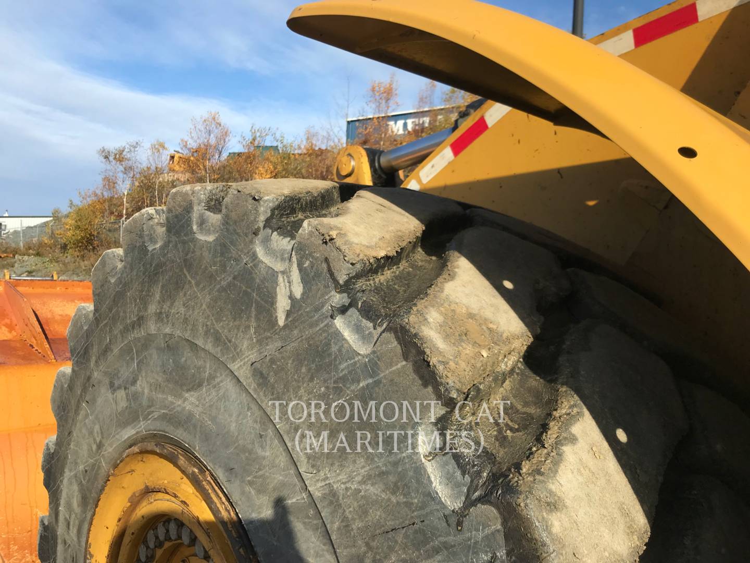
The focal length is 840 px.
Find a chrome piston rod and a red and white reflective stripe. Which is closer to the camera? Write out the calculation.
Chrome piston rod: at (412, 151), depth: about 403.2 cm
Red and white reflective stripe: at (460, 144), depth: about 331.7 cm
Compare the depths: 331.7 < 403.2
Closer to the camera: red and white reflective stripe
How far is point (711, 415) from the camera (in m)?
2.200
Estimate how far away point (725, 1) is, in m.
2.509
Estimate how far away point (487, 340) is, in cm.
208.9
